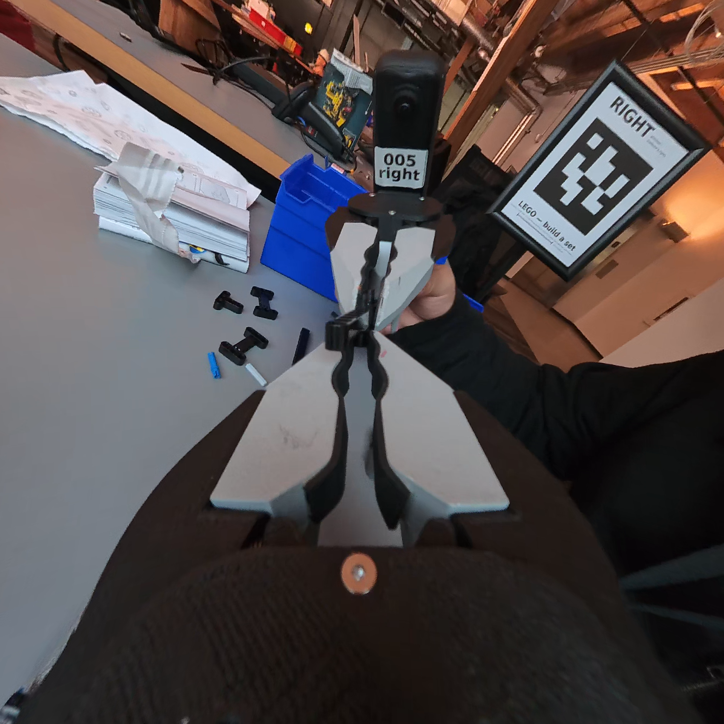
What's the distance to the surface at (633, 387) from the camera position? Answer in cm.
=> 34.2
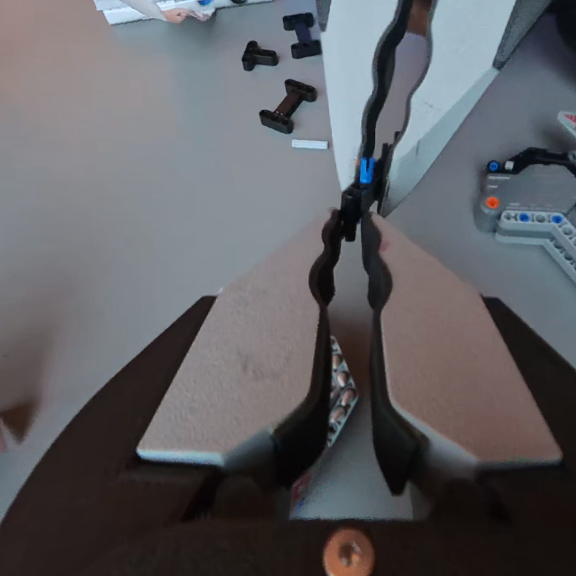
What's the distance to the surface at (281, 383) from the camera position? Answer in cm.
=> 7.8
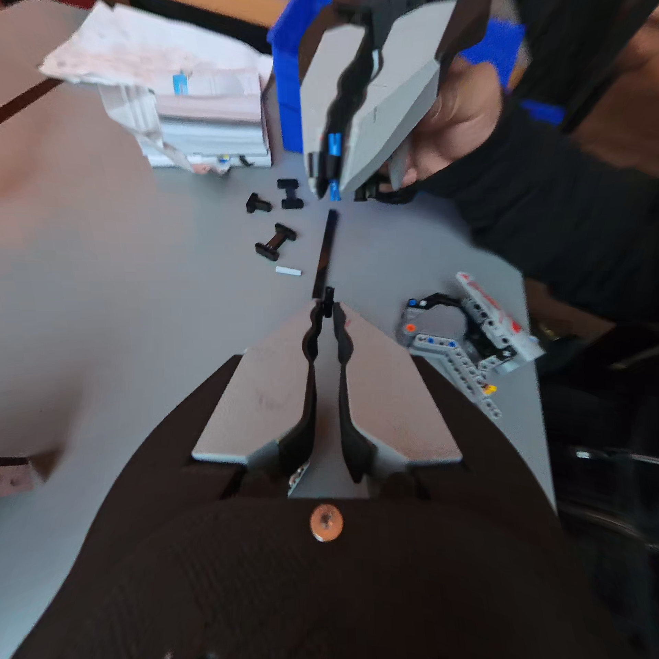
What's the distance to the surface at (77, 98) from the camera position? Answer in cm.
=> 33.2
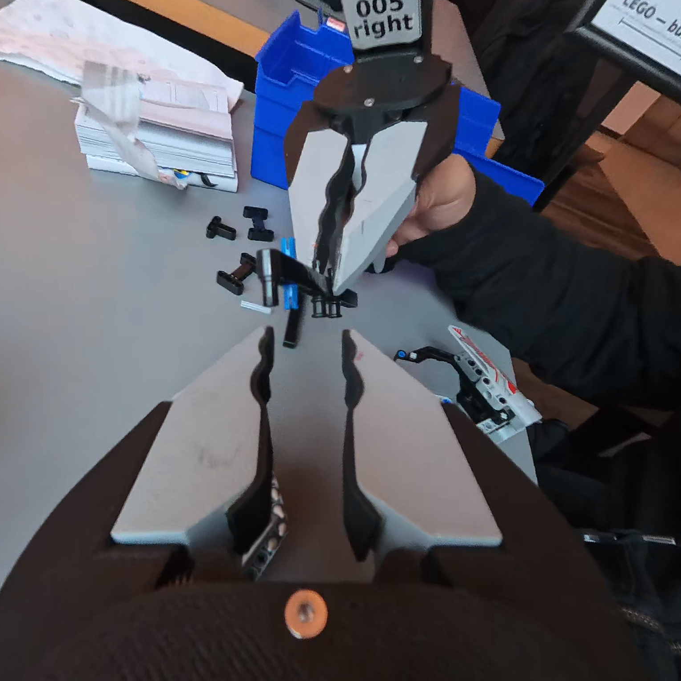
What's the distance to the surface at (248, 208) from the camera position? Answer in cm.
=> 33.6
